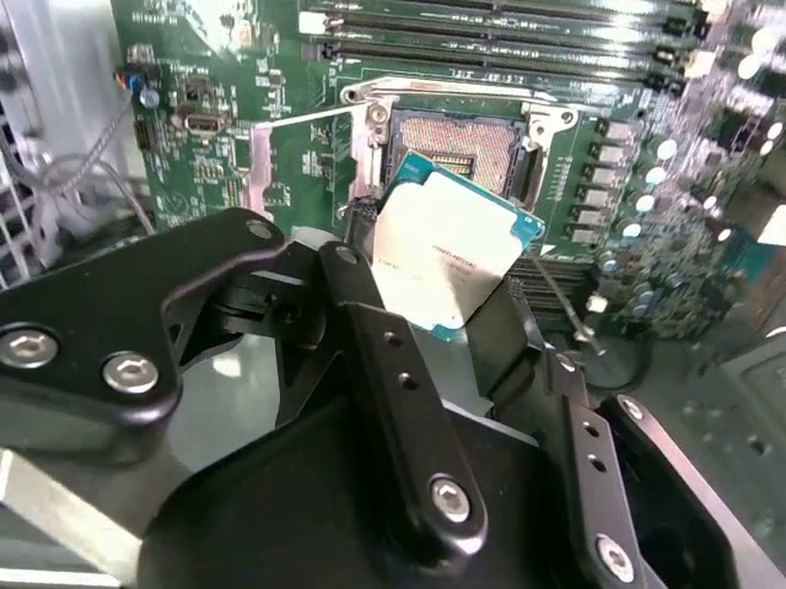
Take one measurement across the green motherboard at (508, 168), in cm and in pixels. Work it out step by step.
True size ~ 28.5 cm
Edges: (146, 168), (758, 168)
Size in pixels = 758 - 146 = 612 px
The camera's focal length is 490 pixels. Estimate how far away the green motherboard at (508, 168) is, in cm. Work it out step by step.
Depth = focal length * true size / size in pixels = 490 * 28.5 / 612 = 22.8 cm
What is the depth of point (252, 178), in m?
0.17
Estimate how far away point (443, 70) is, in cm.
19.9
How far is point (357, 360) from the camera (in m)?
0.08
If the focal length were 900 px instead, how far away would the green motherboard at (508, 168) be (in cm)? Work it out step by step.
Depth = focal length * true size / size in pixels = 900 * 28.5 / 612 = 41.9 cm
